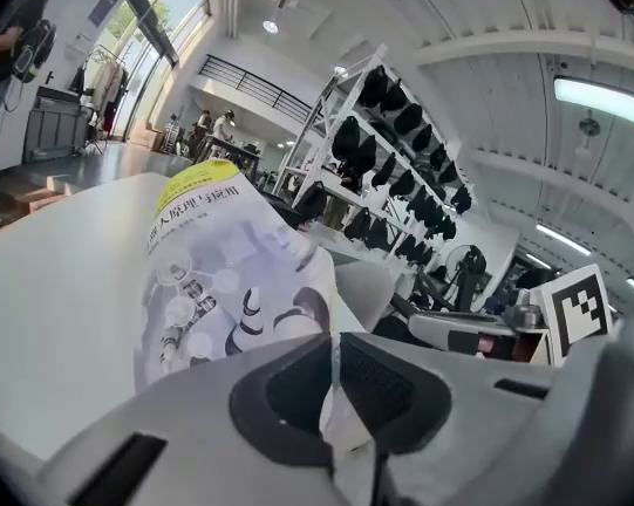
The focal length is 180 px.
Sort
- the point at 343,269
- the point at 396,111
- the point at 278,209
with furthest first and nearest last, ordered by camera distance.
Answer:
the point at 396,111, the point at 343,269, the point at 278,209

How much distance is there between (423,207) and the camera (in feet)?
4.365

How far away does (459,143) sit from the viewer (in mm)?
1856

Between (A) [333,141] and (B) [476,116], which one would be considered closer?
(A) [333,141]

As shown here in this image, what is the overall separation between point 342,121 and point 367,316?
93.7 centimetres

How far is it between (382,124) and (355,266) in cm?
108.2

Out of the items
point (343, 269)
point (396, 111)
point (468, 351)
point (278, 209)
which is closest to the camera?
point (468, 351)

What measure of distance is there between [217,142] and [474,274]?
2306 millimetres

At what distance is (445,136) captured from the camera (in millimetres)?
1858

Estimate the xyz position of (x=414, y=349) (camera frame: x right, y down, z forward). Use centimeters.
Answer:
(4.6, 4.7, 7.2)

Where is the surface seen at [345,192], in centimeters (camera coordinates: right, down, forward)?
(16.6, -36.3, 101.5)

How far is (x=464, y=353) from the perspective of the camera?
0.370ft

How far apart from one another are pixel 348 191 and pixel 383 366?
1.054 m

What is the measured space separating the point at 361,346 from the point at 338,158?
1005mm

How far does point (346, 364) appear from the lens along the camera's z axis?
0.097 meters

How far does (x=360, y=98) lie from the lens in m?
0.785

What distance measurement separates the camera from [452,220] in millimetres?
1680

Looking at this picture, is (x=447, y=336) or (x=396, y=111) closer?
(x=447, y=336)

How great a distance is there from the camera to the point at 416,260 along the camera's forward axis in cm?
165.2

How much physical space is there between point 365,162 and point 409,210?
0.613 meters

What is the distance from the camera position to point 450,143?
1954mm

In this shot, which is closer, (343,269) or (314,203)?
(343,269)

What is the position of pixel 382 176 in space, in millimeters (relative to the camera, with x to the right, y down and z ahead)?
(404, -480, 998)
